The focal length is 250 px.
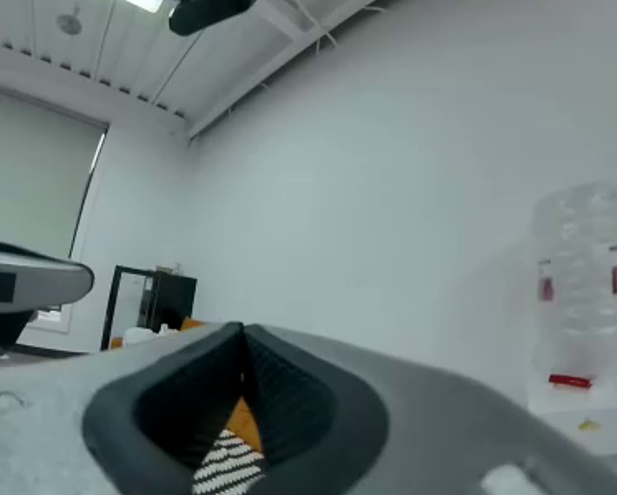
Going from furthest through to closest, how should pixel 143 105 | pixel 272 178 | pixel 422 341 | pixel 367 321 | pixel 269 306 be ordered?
1. pixel 143 105
2. pixel 272 178
3. pixel 269 306
4. pixel 367 321
5. pixel 422 341

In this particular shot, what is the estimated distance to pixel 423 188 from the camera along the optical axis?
1126 millimetres

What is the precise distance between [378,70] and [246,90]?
1.398m

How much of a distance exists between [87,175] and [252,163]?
2135 millimetres

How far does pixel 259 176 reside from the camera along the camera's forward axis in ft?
6.386

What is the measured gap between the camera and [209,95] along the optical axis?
7.838ft

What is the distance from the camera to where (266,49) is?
1801 mm

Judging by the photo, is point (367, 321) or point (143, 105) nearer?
point (367, 321)

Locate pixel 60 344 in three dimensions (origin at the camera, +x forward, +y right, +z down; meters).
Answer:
(1.800, -2.523, 1.215)

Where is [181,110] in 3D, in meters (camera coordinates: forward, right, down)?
(2.617, -1.595, -1.782)

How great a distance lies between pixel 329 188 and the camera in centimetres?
148.4

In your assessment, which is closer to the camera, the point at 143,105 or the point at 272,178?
the point at 272,178

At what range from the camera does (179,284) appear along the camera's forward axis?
7.105ft

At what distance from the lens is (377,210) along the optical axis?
1271 millimetres

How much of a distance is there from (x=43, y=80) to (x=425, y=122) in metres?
3.700

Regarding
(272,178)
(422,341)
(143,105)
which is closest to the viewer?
(422,341)

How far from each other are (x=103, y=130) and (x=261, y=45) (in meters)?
2.268

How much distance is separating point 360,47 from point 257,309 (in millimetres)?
1955

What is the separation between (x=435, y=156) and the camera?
3.605 feet

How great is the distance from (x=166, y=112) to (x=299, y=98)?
208.6cm

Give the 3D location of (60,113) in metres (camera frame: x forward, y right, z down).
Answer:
(1.718, -2.901, -1.536)

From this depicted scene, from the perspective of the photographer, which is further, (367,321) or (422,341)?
(367,321)

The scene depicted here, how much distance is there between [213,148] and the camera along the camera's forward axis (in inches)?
104.11
